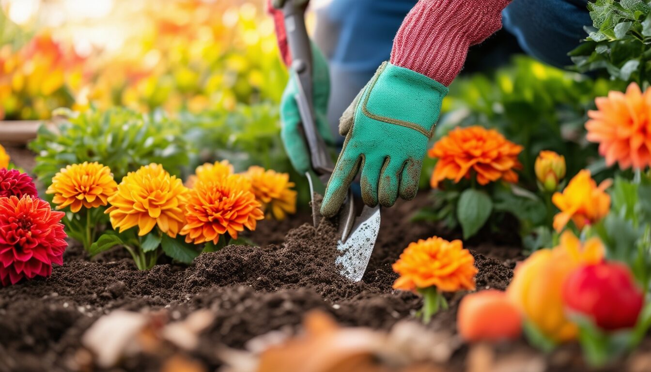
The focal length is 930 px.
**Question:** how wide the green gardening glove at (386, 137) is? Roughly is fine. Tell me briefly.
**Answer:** Close to 103 mm.

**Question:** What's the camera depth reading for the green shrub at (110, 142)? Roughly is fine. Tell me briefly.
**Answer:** Roughly 1231 mm.

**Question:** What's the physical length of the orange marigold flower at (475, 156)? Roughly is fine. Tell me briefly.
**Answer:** My estimate is 110 mm.

